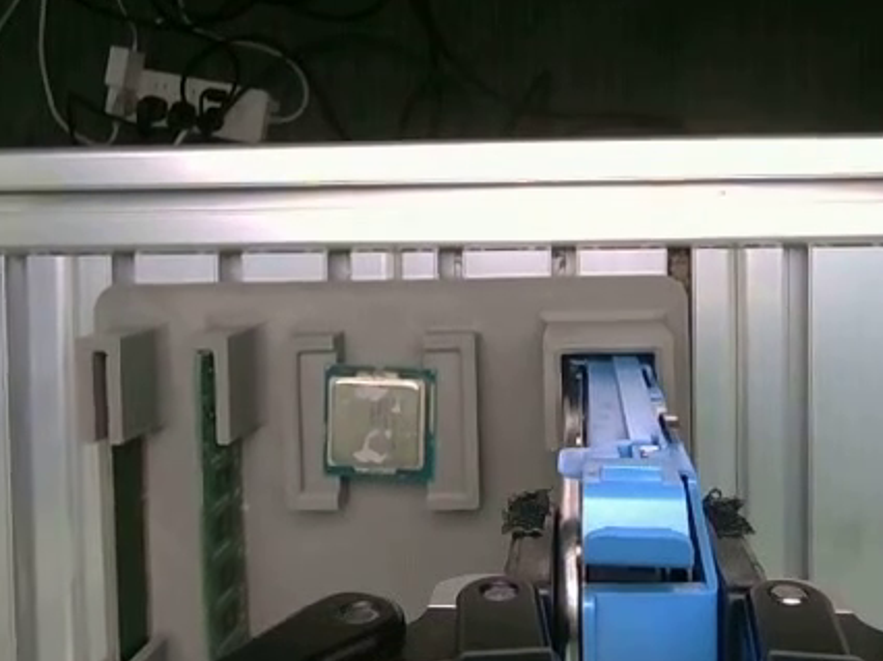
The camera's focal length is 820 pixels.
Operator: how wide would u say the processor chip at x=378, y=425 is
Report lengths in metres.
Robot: 0.036 metres.
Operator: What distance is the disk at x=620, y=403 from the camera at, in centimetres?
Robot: 19.7 centimetres.
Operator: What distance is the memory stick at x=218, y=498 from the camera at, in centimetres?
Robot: 26.6 centimetres.
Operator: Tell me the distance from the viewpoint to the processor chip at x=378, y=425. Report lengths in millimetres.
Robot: 268 millimetres.
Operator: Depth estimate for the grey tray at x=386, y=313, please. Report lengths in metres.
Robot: 0.279 metres.
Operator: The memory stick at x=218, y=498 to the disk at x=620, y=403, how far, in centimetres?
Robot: 15.1 centimetres.
